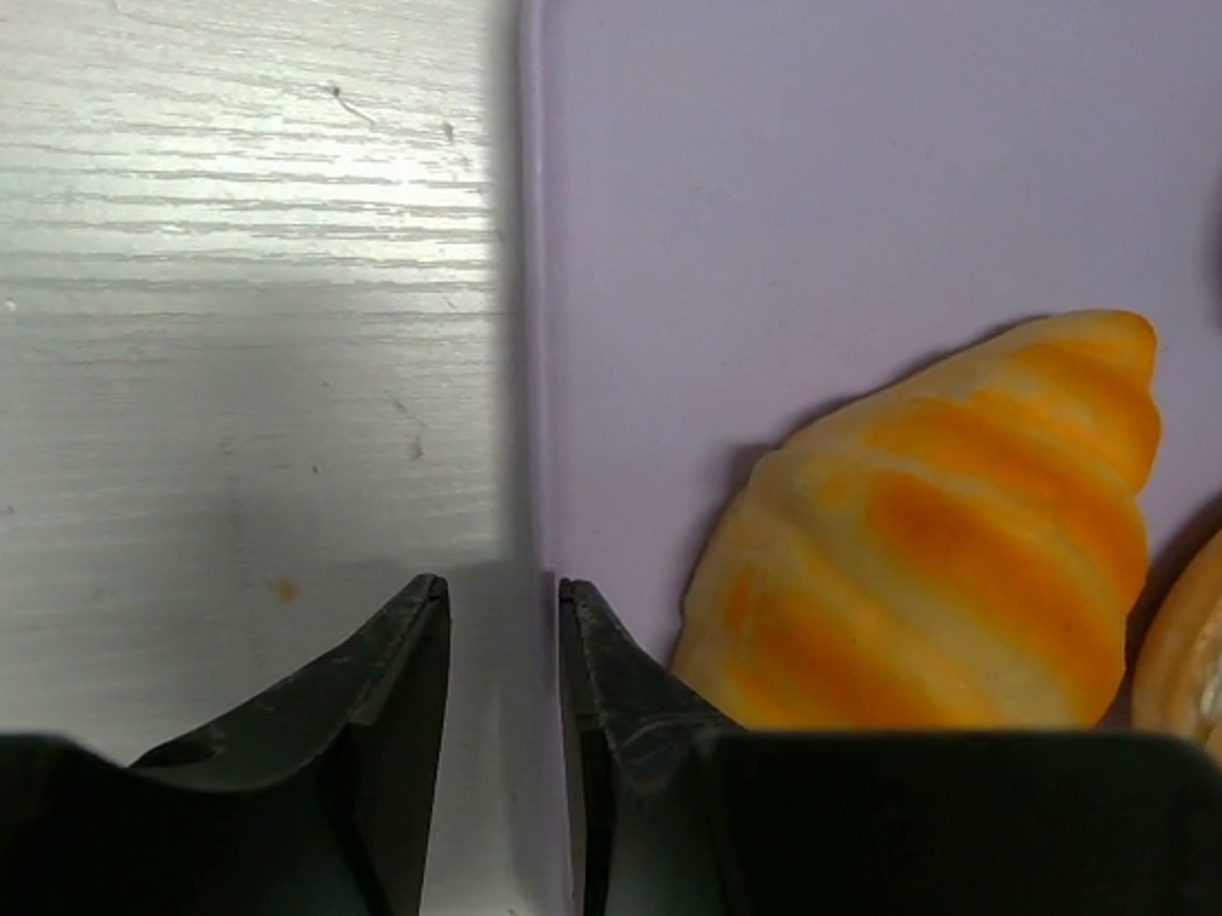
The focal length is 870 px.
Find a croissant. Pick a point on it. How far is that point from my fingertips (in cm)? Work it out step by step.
Where the fingertips would meet: pixel (501, 599), depth ~ 14.9 cm
Croissant: pixel (928, 564), depth ~ 13.1 cm
Forward = object depth - fingertip depth = 13.1 - 14.9 = -1.8 cm
Right of the fingertips ~ 6.5 cm
Down from the fingertips ~ -0.7 cm
Total distance = sqrt(forward**2 + right**2 + down**2) = sqrt((-1.8)**2 + 6.5**2 + (-0.7)**2) = 6.8 cm
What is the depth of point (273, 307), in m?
0.142
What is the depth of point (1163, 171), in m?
0.180
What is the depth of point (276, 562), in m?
0.151
